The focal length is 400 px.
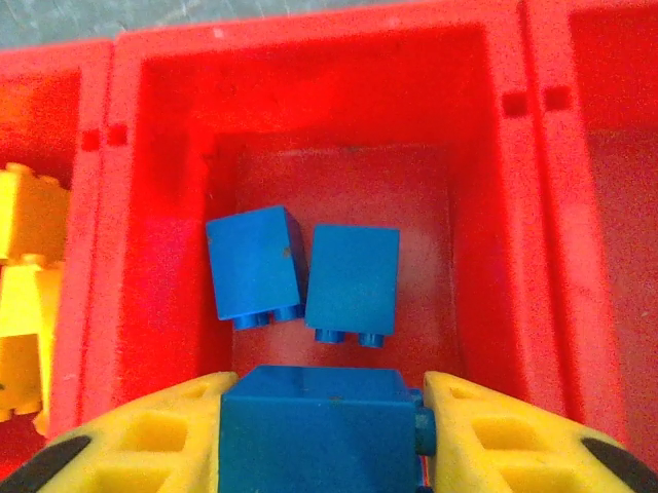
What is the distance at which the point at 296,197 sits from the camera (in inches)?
7.31

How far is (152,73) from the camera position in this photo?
0.123 m

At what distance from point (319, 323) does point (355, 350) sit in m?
0.037

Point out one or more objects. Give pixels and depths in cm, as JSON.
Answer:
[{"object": "blue lego", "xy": [315, 431], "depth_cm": 7.3}]

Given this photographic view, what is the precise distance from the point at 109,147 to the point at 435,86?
0.335ft

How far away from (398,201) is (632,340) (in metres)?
0.108

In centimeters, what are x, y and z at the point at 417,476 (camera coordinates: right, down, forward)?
(1.6, 4.3, 7.4)

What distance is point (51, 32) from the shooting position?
0.748ft

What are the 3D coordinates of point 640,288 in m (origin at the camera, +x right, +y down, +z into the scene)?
(0.123, 0.018, 0.160)

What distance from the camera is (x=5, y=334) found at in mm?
160

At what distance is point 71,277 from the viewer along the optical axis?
0.112 metres

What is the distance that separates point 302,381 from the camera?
86 mm

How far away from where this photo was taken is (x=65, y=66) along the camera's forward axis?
0.125m

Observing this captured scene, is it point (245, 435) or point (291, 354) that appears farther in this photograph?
point (291, 354)

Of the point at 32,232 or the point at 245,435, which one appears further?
the point at 32,232

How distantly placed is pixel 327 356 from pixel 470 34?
0.130m

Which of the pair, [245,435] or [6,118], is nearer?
[245,435]

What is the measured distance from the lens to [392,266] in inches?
5.61
